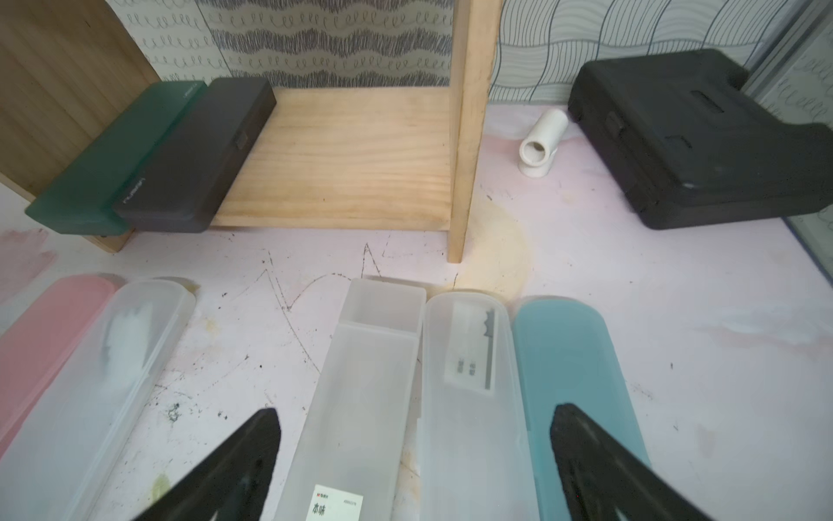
What's the left/right, up/down, in/out move that gets the jaws onto the labelled frosted case at [475, 465]? 1.6 inches to the right, 4.6 inches down, 2.1 inches forward
Is the label at [334, 505] left or right of the gripper, and by how much? 2.0 inches to the left
Along the gripper frame's vertical axis, how far is the label at [334, 505] from where the gripper points? 4.9 inches down
Find the depth of the label at [334, 505]. 7.2 inches
